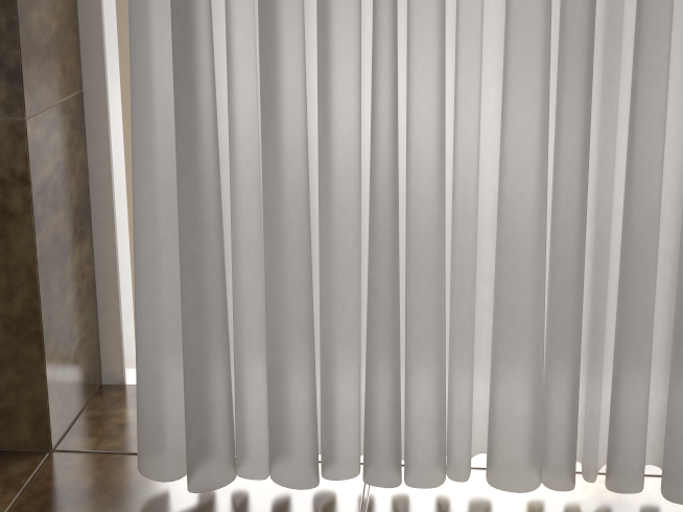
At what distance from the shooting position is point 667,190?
815mm

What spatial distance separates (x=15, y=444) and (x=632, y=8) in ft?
2.50

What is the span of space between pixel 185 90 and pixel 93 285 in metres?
0.38

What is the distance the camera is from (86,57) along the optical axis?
0.99m

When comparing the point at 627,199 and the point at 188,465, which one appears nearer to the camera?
the point at 627,199

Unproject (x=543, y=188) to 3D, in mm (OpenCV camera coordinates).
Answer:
(177, -58, 786)

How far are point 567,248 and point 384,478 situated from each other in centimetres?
28

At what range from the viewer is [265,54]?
764 mm

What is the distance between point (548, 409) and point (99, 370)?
0.54m

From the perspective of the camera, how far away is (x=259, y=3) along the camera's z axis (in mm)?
754

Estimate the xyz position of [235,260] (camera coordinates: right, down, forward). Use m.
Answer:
(-0.10, 0.00, 0.85)

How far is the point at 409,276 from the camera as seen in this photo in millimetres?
827

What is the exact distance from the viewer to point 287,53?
0.76 m

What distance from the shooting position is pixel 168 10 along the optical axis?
0.77m

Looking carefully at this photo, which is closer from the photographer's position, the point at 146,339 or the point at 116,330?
the point at 146,339

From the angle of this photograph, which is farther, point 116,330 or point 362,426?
point 116,330

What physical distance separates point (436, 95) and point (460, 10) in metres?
0.08

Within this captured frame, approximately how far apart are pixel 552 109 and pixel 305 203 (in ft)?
0.78

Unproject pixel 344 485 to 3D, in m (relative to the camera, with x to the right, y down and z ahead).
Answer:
(0.00, 0.22, 0.94)

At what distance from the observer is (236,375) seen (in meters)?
0.89

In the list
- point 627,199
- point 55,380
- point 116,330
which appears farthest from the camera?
point 116,330

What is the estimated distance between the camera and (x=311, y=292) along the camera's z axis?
843mm

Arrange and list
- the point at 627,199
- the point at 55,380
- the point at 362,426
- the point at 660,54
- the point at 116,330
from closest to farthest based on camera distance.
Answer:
the point at 660,54
the point at 627,199
the point at 362,426
the point at 55,380
the point at 116,330
